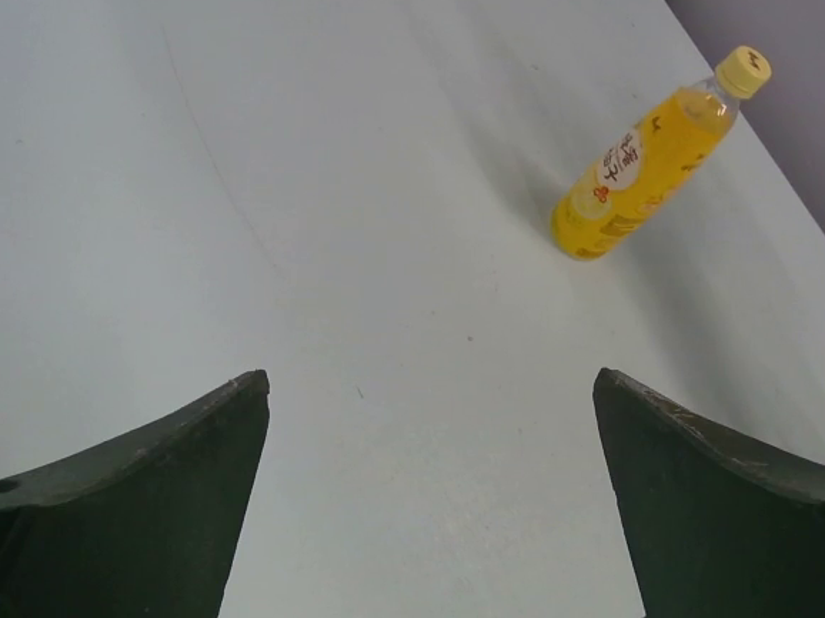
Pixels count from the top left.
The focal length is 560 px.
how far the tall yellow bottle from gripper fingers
~0.363 metres

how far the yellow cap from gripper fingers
~0.344 metres

